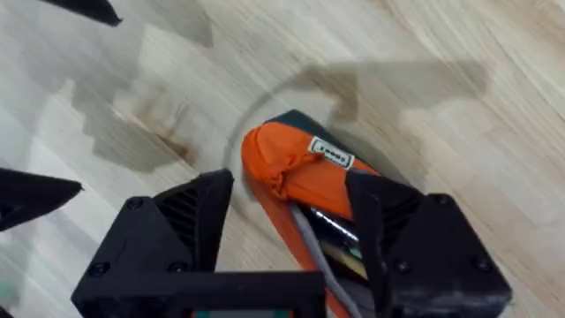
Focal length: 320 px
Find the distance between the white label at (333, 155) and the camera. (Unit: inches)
Approx. 10.1 in.
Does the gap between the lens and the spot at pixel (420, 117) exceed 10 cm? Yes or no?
Yes.
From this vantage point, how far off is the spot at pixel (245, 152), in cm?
Approx. 24.4 cm.
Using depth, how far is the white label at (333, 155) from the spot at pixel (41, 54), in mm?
Approx. 304 mm.
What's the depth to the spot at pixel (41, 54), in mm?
Approx. 320 mm.
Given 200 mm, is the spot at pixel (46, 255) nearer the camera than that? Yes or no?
No.
